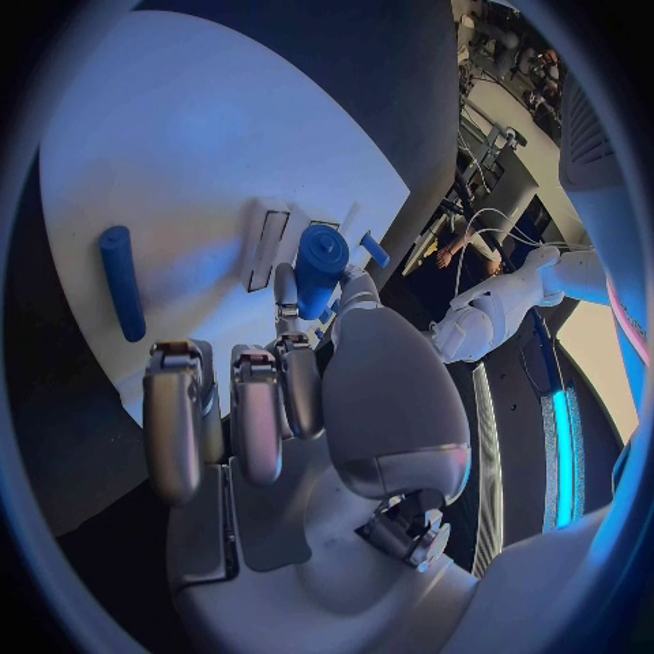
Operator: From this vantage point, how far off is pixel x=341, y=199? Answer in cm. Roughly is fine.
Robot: ~15 cm
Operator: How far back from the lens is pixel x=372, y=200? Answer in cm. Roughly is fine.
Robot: ~19 cm
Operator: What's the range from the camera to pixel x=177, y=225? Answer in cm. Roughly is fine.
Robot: ~7 cm
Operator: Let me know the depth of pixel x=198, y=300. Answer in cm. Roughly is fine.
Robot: ~11 cm
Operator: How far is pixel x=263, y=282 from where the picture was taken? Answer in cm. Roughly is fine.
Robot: ~14 cm
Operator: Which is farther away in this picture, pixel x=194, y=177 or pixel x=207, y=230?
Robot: pixel x=207, y=230
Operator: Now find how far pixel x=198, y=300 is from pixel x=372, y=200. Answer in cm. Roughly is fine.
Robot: ~20 cm
